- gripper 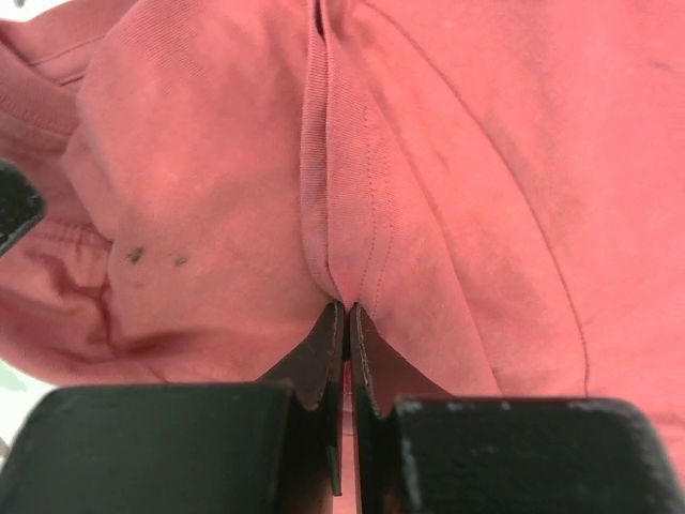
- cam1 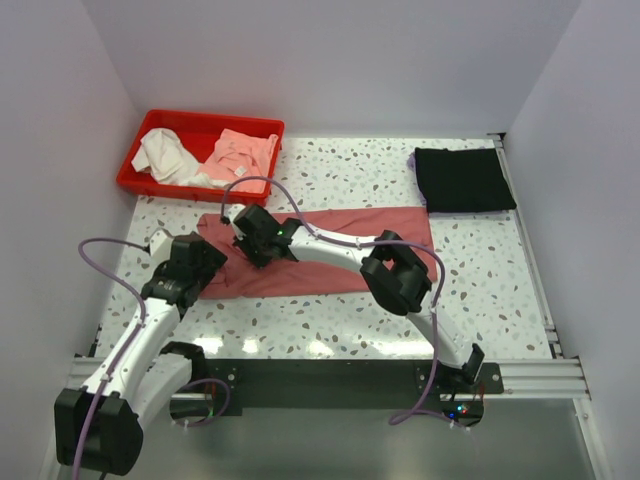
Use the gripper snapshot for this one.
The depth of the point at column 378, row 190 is 14 cm.
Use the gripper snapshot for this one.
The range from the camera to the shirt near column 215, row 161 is 13 cm.
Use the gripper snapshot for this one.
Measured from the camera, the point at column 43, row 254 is 15 cm away.
